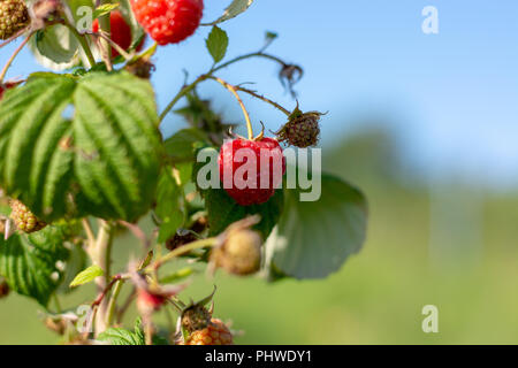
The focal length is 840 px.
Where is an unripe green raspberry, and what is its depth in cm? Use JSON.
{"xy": [240, 253], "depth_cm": 21.4}
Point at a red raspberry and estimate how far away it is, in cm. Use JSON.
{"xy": [254, 184], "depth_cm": 25.6}
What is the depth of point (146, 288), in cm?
21.8
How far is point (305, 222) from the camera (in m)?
0.339
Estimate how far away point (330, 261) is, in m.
0.341
